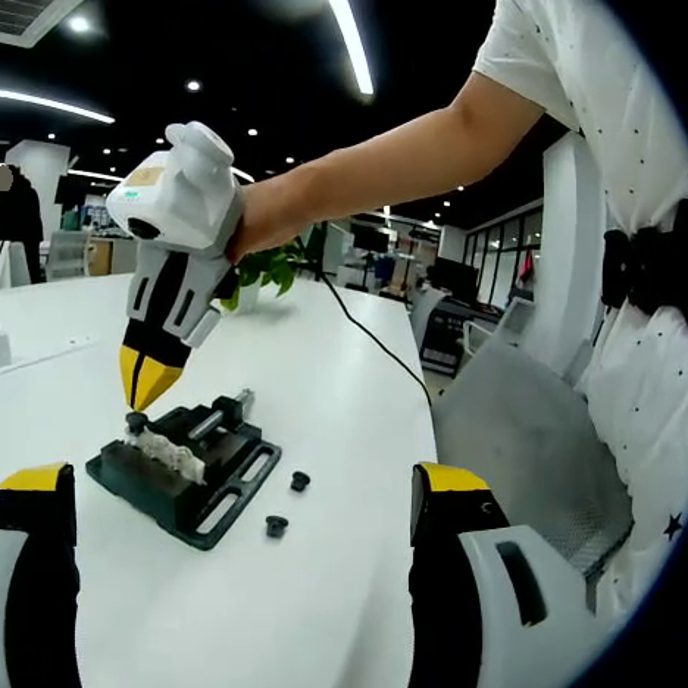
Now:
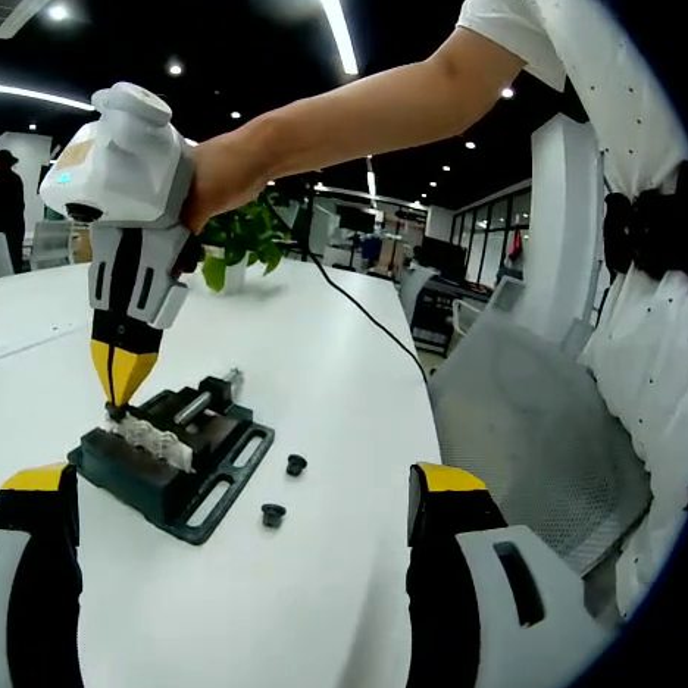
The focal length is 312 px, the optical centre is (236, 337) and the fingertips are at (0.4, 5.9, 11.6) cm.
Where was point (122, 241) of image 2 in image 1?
[167, 262]
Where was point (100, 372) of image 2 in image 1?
[125, 382]
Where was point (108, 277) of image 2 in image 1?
[148, 292]
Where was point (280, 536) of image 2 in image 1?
[283, 546]
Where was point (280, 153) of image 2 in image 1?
[319, 199]
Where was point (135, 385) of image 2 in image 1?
[154, 398]
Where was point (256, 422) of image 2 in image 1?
[264, 440]
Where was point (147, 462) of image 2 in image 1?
[162, 473]
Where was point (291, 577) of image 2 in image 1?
[292, 583]
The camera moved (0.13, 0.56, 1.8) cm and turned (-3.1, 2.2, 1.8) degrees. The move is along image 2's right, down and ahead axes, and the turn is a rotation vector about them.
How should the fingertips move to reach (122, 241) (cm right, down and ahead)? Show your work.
Match in image 1: (167, 262)
Lens distortion: too large to triangulate
Estimated depth ≈ 18.9 cm
Right of the camera ≈ -7.5 cm
Down from the camera ≈ -6.3 cm
Offset = (right, down, depth) - fingertips = (-7.5, -6.3, 18.9) - (0.4, 5.9, 11.6) = (-7.9, -12.2, 7.3) cm
Between the fingers? no
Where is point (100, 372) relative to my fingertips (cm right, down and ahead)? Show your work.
Match in image 1: (125, 382)
Lens distortion: too large to triangulate
Estimated depth ≈ 20.9 cm
Right of the camera ≈ -9.8 cm
Down from the camera ≈ 2.5 cm
Offset = (right, down, depth) - fingertips = (-9.8, 2.5, 20.9) - (0.4, 5.9, 11.6) = (-10.2, -3.4, 9.3) cm
Between the fingers? no
